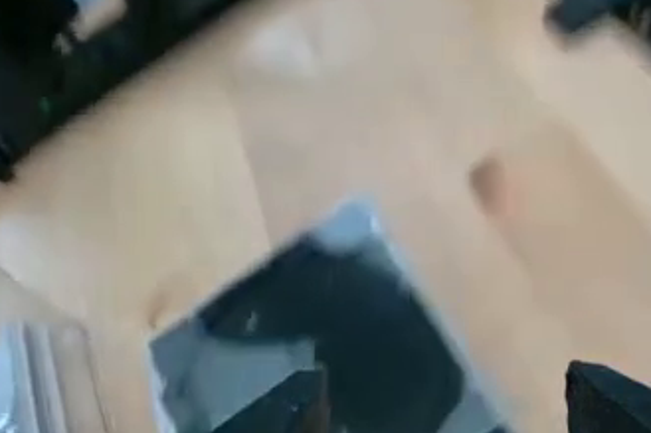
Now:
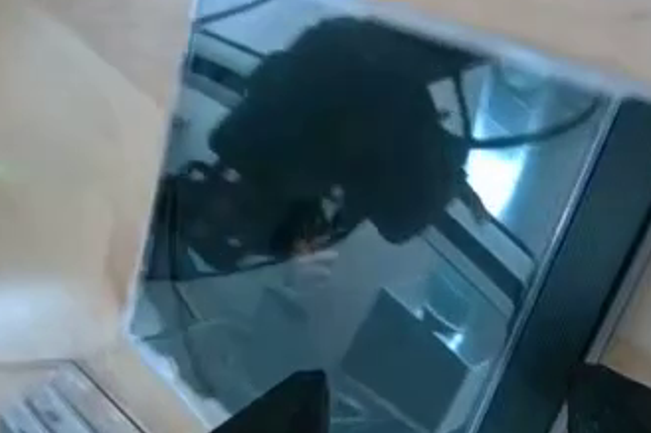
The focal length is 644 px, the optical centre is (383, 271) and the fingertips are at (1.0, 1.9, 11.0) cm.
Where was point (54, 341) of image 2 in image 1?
[71, 304]
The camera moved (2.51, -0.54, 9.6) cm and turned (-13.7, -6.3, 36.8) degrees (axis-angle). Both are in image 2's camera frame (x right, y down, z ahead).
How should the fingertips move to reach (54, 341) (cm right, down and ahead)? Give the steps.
Same point in image 1: (71, 304)
Lens distortion: small
Without the rotation = (71, 304) rotated by (13.7, 6.3, -36.8) degrees = (184, 311)
Shift in x = 184 - 54 = 130 px
Pixels from centre = 184 - 383 = -199 px
Depth = (focal length * move right - pixels from centre * move ahead) / shift = (644 * 2.51 - (-199) * 9.6) / 130 = (1616.44 - (-1910.4)) / 130 = 3526.84 / 130 = 27.1 cm
Right of the camera = (x - centre x) * depth / focal length = (54 - 383) * 27.1 / 644 = -13.8 cm
Down from the camera = (y - centre y) * depth / focal length = (341 - 271) * 27.1 / 644 = 2.9 cm
From the fingertips = (right, down, depth) - fingertips = (-13.8, 2.9, 27.1) - (1.0, 1.9, 11.0) = (-14.8, 1.0, 16.1) cm
Between the fingers? no
